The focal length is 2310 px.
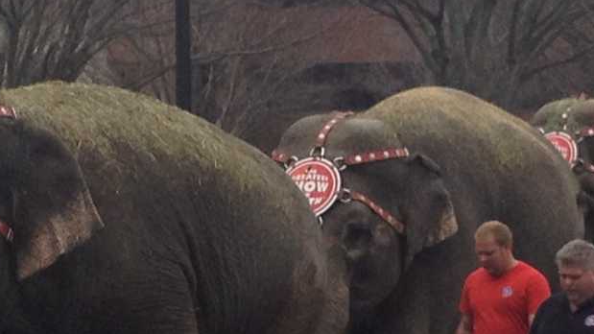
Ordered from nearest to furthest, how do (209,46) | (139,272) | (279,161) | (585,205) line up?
(139,272) < (279,161) < (585,205) < (209,46)

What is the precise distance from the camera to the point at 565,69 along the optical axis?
37.0 meters

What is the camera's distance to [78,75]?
28477mm

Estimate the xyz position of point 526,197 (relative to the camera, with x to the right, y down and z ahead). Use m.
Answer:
(1.40, 0.19, 14.11)

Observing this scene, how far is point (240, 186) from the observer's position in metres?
9.65

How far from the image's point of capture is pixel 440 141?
1367 cm

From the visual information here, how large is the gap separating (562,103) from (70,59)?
36.2ft

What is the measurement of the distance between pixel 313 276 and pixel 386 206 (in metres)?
2.61

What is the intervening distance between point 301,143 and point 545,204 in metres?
2.09

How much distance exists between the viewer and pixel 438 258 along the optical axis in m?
13.2

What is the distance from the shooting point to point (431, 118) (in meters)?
13.8

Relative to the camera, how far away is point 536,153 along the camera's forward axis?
1441 cm

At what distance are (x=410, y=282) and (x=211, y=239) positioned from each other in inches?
152

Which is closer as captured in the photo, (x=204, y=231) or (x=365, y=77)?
(x=204, y=231)

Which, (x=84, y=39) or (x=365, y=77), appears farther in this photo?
(x=365, y=77)

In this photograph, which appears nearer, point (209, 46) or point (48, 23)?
point (48, 23)

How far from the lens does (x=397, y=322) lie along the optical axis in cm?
1300

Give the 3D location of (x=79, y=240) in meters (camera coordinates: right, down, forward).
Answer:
(-0.79, 0.26, 8.33)

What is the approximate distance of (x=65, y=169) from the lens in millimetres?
8427

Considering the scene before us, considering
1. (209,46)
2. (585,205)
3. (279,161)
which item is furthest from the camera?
(209,46)

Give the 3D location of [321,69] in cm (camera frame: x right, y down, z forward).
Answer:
(49, -191, 4521)

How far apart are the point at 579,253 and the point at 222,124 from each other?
96.0 feet

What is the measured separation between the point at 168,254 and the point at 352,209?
377 centimetres
